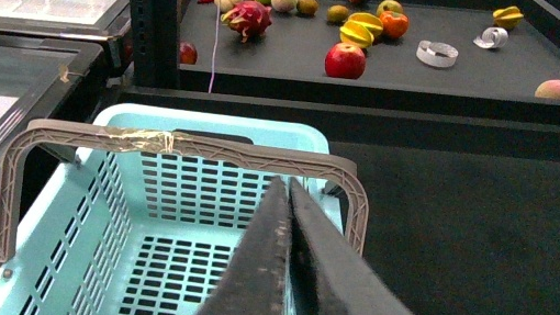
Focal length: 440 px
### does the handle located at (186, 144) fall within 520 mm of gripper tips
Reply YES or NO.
YES

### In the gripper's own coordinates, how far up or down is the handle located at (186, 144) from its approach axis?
down by 127 mm

